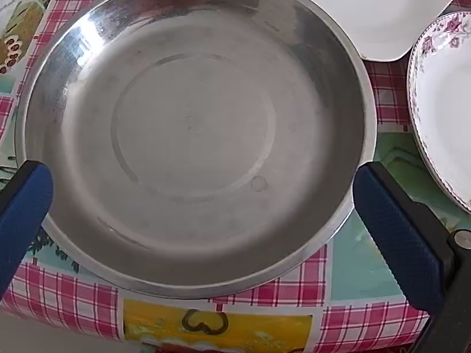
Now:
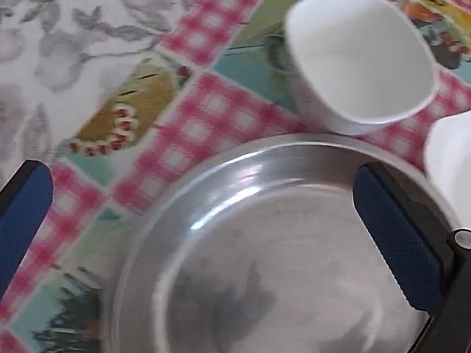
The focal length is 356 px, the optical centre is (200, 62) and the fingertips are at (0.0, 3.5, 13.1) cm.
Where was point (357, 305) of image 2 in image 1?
[239, 96]
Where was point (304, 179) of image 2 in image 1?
[149, 19]
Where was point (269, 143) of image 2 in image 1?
out of view
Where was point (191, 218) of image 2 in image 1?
[68, 78]
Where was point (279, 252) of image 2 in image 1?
[150, 78]
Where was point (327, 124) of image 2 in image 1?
out of view
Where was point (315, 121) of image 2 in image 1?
out of view
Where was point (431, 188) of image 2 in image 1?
out of view
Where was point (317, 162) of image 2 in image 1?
[150, 1]
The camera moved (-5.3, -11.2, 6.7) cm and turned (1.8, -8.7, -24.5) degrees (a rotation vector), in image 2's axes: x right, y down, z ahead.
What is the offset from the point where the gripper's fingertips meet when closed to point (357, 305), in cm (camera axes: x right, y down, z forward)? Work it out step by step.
Same point in image 1: (239, 96)
Lens distortion: too large to triangulate
Estimated depth: about 17.8 cm
Right of the camera: about 10.4 cm
Down from the camera: about 16.2 cm
Offset = (right, down, depth) - fingertips = (10.4, 16.2, 17.8) - (0.0, 3.5, 13.1) = (10.4, 12.7, 4.7) cm
Would closing now pinch that exact spot? no
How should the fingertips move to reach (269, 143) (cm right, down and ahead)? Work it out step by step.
Same point in image 1: out of view, so can't triangulate
Estimated depth: about 21.5 cm
Right of the camera: about 4.3 cm
Down from the camera: about 5.1 cm
Offset = (right, down, depth) - fingertips = (4.3, 5.1, 21.5) - (0.0, 3.5, 13.1) = (4.3, 1.6, 8.4) cm
Would closing now pinch that exact spot? no
